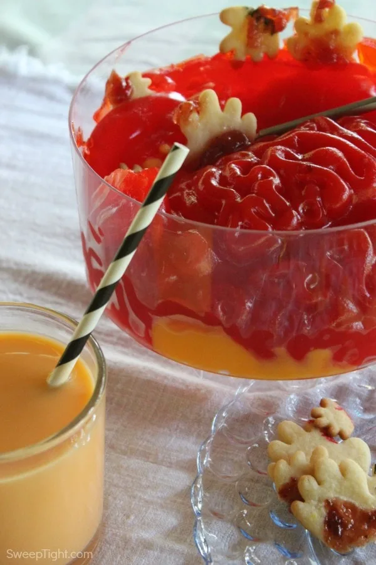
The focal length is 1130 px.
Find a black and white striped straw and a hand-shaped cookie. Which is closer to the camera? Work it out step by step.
Black and white striped straw: pixel (118, 265), depth ~ 55.5 cm
Hand-shaped cookie: pixel (313, 441), depth ~ 64.6 cm
Depths: 55.5 < 64.6
Closer to the camera: black and white striped straw
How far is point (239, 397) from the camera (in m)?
0.71
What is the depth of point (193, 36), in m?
0.81
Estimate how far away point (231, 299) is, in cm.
59.8
